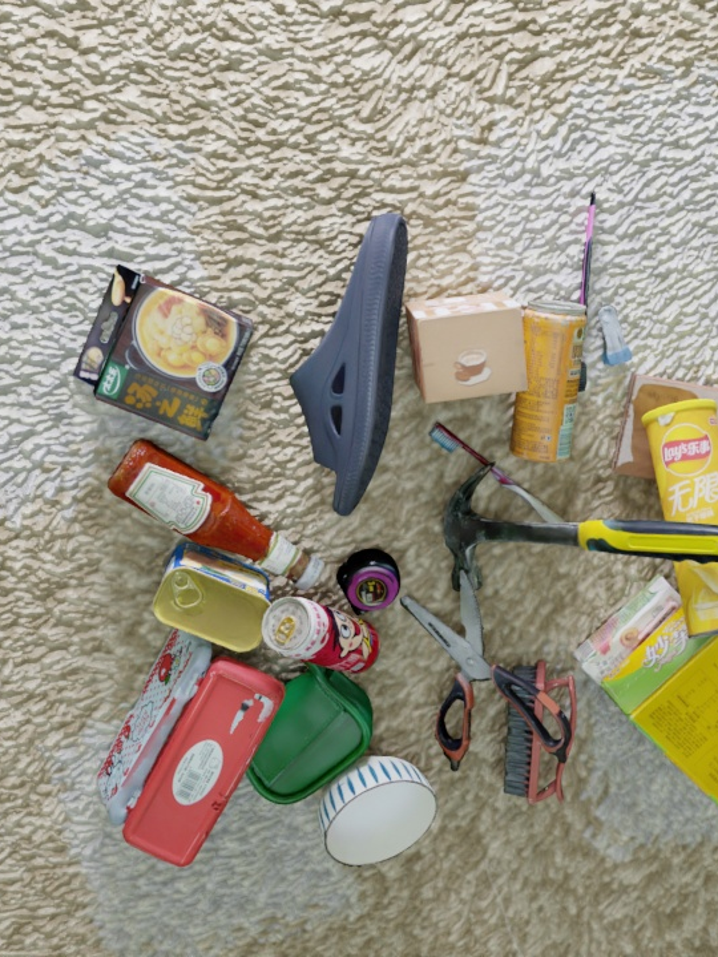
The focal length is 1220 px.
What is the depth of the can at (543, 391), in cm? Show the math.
Edges: (556, 300), (541, 462)
Real size ≈ 15.0 cm
Apparent size = sqrt((556 - 541)^2 + (462 - 300)^2) = 163 px
Depth = focal length * real size / apparent size = 1220 * 15.0 / 163 = 112.3 cm
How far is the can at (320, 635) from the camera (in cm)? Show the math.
Edges: (262, 619), (380, 649)
Real size ≈ 11.1 cm
Apparent size = sqrt((380 - 262)^2 + (649 - 619)^2) = 122 px
Depth = focal length * real size / apparent size = 1220 * 11.1 / 122 = 111.0 cm
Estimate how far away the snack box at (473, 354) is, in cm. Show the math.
Edges: (411, 353), (523, 340)
Real size ≈ 10.1 cm
Apparent size = sqrt((523 - 411)^2 + (353 - 340)^2) = 113 px
Depth = focal length * real size / apparent size = 1220 * 10.1 / 113 = 109.0 cm
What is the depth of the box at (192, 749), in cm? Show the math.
Edges: (231, 658), (131, 846)
Real size ≈ 19.7 cm
Apparent size = sqrt((231 - 131)^2 + (846 - 658)^2) = 213 px
Depth = focal length * real size / apparent size = 1220 * 19.7 / 213 = 112.8 cm
